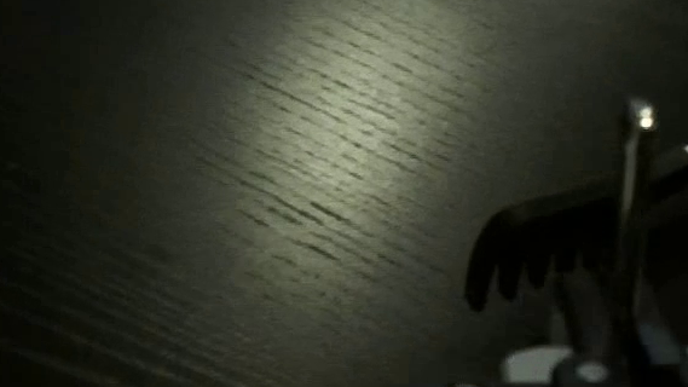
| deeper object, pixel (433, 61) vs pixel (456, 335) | pixel (433, 61) |
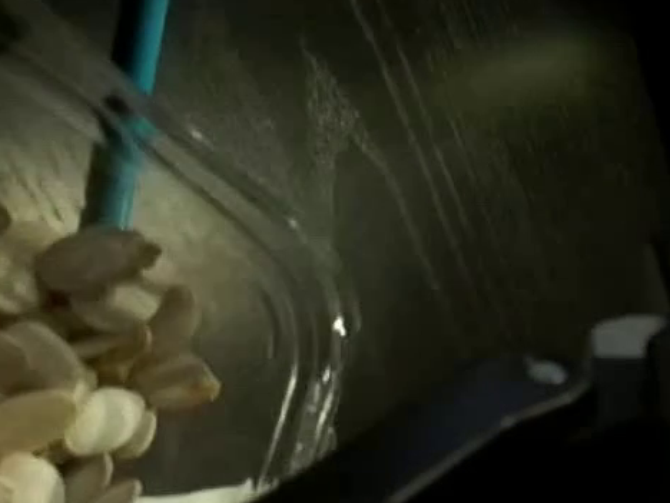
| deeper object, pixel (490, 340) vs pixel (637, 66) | pixel (637, 66) |
